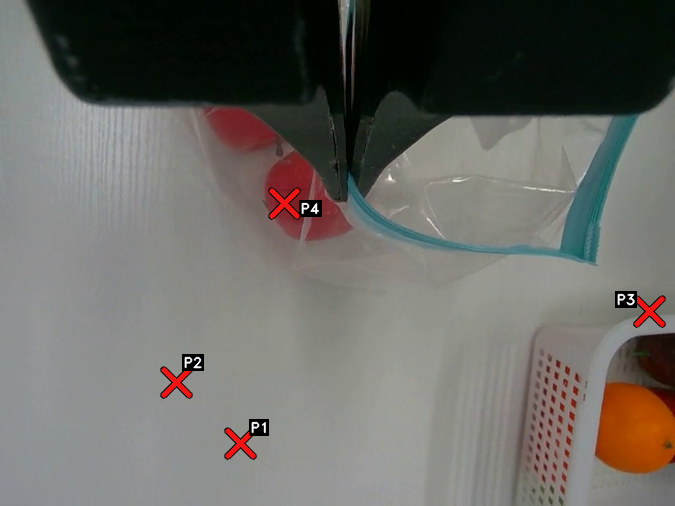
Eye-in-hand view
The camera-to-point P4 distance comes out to 0.275 metres.
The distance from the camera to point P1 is 0.329 metres.
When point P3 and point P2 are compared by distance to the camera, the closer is point P2.
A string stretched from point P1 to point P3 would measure 0.424 metres.
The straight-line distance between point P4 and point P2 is 0.159 metres.
